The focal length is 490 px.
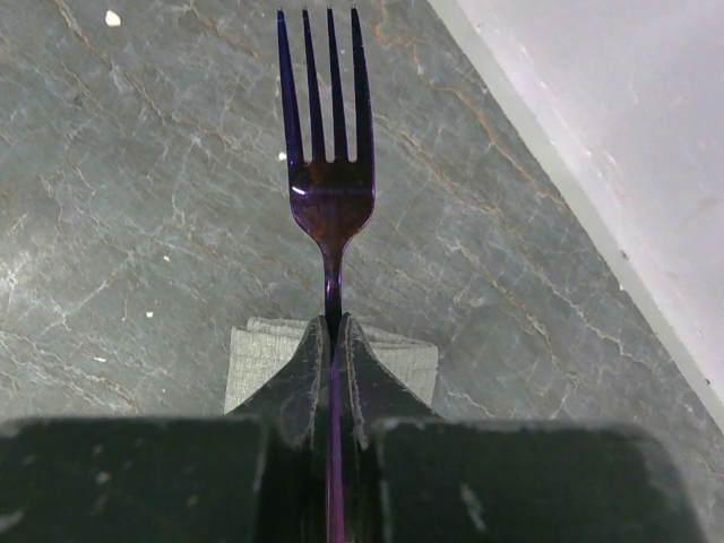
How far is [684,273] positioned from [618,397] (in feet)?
0.271

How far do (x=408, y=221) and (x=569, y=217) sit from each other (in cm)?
10.4

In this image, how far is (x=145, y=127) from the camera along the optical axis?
21.9 cm

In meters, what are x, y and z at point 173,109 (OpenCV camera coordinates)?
(-0.088, -0.076, 0.223)

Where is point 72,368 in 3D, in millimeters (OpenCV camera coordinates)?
(-122, 41, 200)

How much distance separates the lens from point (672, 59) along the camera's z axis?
8.95 inches

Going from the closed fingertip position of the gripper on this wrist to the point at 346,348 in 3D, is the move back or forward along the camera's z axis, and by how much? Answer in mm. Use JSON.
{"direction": "back", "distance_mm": 35}

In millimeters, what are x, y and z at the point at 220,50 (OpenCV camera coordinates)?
(-69, -107, 233)

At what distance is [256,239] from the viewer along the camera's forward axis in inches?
9.08

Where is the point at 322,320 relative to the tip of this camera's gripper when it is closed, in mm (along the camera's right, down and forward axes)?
(-3, -3, -11)

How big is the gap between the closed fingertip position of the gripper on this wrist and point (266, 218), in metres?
0.101

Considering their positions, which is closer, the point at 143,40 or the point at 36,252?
the point at 36,252

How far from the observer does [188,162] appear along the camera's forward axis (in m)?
0.224

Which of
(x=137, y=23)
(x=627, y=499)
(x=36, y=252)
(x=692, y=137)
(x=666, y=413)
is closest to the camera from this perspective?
(x=627, y=499)

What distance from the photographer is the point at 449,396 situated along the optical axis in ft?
0.841

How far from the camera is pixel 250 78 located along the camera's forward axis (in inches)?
9.32

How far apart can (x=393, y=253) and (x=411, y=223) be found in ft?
0.064

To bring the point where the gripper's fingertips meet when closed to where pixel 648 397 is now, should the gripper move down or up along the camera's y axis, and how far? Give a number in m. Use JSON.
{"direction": "down", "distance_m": 0.059}

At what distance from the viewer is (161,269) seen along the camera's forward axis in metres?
0.215

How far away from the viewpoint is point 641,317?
303 mm

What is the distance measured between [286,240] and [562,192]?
0.550 feet

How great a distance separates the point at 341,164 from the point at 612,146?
0.208 m

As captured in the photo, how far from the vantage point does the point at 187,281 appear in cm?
21.9

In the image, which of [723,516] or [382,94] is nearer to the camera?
[382,94]

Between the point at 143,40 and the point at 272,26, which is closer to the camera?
the point at 143,40

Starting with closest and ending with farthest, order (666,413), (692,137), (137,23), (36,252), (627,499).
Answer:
(627,499)
(36,252)
(137,23)
(692,137)
(666,413)

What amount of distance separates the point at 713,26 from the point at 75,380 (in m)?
0.306
